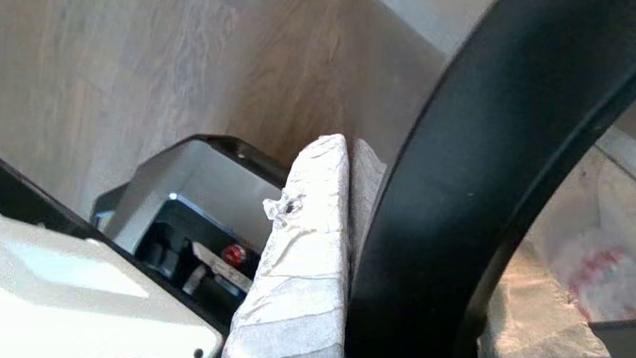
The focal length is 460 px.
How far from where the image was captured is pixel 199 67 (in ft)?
3.291

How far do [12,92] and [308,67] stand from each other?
2.974 feet

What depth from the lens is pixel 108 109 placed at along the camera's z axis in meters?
1.142

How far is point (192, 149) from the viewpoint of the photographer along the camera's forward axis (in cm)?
68.8

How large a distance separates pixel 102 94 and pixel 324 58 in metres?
0.599

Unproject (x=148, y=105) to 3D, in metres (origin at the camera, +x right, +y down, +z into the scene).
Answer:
(-0.385, -0.167, 1.086)

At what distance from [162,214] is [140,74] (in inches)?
19.51

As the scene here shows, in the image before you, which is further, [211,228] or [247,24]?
[247,24]

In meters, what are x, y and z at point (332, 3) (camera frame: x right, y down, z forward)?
(0.026, -0.318, 0.843)

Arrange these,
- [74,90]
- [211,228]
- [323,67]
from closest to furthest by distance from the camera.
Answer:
[211,228] → [323,67] → [74,90]

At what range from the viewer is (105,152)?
1.161 meters

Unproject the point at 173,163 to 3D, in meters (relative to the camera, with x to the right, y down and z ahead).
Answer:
(-0.213, -0.022, 0.705)

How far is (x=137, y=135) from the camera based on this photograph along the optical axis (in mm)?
1115

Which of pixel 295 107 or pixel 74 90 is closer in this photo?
pixel 295 107

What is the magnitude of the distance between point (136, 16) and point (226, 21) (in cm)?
24.9

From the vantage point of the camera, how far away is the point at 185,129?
1044 millimetres

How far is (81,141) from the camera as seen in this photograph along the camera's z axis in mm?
1200

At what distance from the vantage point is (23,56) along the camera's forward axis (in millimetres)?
1267

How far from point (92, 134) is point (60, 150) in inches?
5.13

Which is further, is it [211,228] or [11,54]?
[11,54]

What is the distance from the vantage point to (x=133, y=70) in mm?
1088

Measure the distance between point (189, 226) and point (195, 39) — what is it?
1.566 ft

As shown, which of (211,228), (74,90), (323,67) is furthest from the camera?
(74,90)
